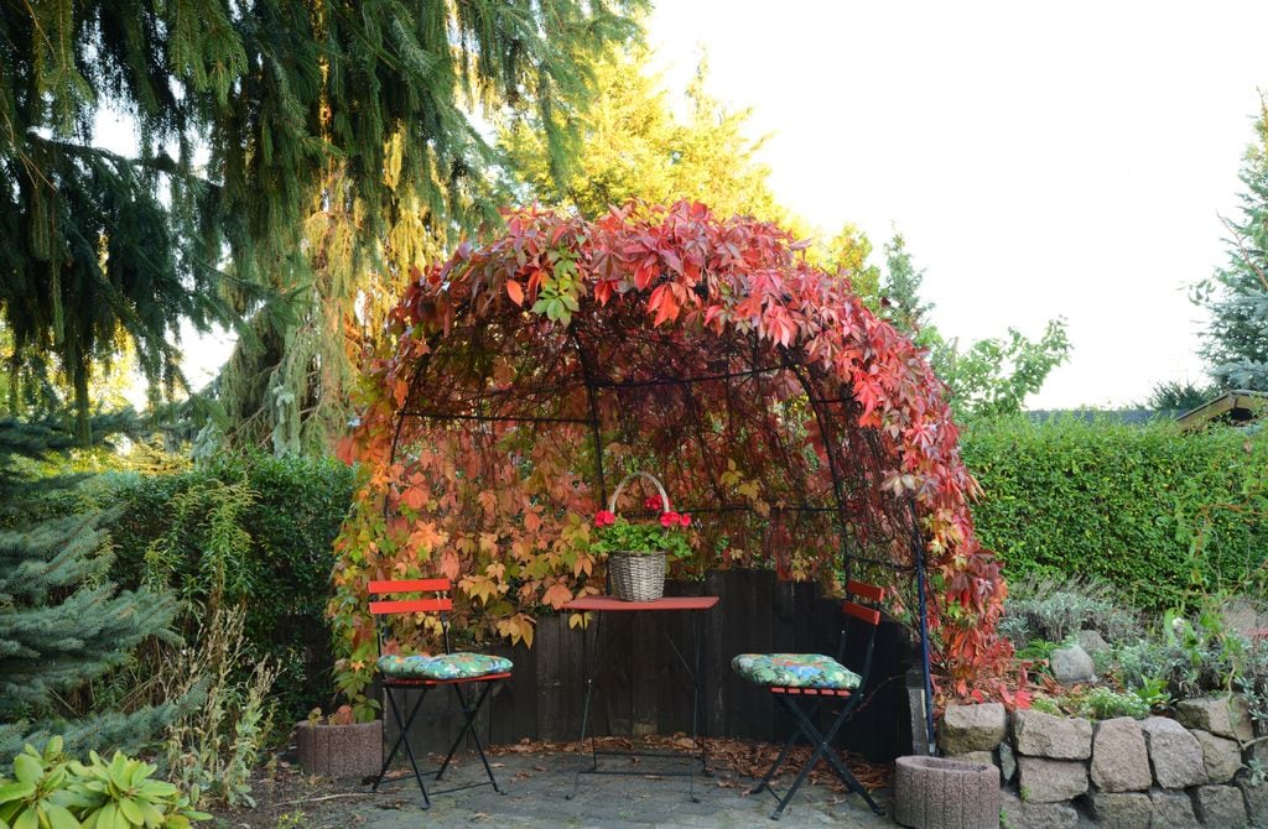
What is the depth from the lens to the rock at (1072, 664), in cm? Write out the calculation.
Opposite edges: (1049, 664), (1094, 664)
True span parallel to the image plane ≈ 21.2 cm
Span in the image = 1094 − 1049 = 45 px
Focal length ≈ 1040 px
Distance = focal length × true span ÷ span in the image = 1040 × 21.2 ÷ 45 = 490.0 cm
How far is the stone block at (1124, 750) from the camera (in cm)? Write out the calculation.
Opposite edges: (1121, 717), (1121, 792)
True span parallel to the image plane ≈ 29.7 cm
Span in the image = 792 − 717 = 75 px
Distance = focal length × true span ÷ span in the image = 1040 × 29.7 ÷ 75 = 411.8 cm
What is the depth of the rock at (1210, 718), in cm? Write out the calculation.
Opposite edges: (1175, 707), (1254, 730)
True span parallel to the image plane ≈ 33.6 cm
Span in the image = √((1254 − 1175)² + (730 − 707)²) = 82 px
Distance = focal length × true span ÷ span in the image = 1040 × 33.6 ÷ 82 = 426.1 cm
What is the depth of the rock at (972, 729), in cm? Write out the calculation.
Opposite edges: (937, 729), (1007, 729)
True span parallel to the image plane ≈ 27.9 cm
Span in the image = 1007 − 937 = 70 px
Distance = focal length × true span ÷ span in the image = 1040 × 27.9 ÷ 70 = 414.5 cm
